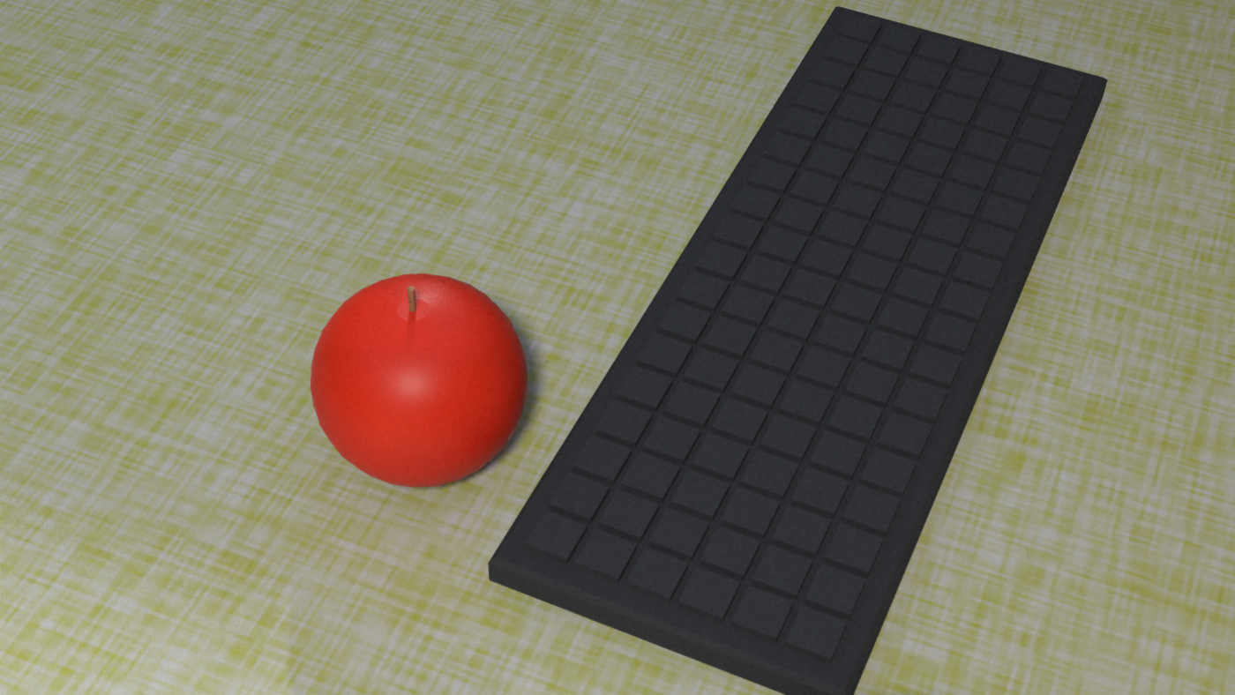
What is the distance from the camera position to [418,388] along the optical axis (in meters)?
0.584

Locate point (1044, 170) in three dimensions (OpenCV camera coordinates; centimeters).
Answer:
(18.1, -7.5, 73.7)

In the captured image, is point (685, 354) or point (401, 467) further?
point (685, 354)

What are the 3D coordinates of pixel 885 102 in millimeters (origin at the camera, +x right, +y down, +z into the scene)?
(118, -108, 769)

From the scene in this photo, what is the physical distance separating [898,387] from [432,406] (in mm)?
180

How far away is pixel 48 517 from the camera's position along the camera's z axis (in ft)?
2.040

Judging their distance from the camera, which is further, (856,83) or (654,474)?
(856,83)

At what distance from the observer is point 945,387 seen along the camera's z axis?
0.651 m

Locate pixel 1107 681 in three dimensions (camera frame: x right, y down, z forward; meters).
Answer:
(0.164, 0.111, 0.581)

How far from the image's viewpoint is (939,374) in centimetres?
65.3

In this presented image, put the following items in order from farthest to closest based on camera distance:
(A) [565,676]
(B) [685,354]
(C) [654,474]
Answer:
(B) [685,354] → (C) [654,474] → (A) [565,676]

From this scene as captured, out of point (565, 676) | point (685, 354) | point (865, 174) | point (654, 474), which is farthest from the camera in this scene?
point (865, 174)

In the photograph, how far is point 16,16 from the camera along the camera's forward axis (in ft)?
2.714

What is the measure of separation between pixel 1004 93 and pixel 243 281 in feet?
1.118

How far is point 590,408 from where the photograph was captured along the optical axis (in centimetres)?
64.2

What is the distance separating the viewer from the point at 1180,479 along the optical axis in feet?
2.105

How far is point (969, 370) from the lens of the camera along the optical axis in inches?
25.92

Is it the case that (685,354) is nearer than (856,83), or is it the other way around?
(685,354)

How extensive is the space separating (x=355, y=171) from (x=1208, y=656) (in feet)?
1.305

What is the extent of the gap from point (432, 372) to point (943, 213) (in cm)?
24.3

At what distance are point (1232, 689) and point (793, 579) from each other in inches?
5.91

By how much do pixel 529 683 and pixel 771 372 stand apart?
0.505 ft

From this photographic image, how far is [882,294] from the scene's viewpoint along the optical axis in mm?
686
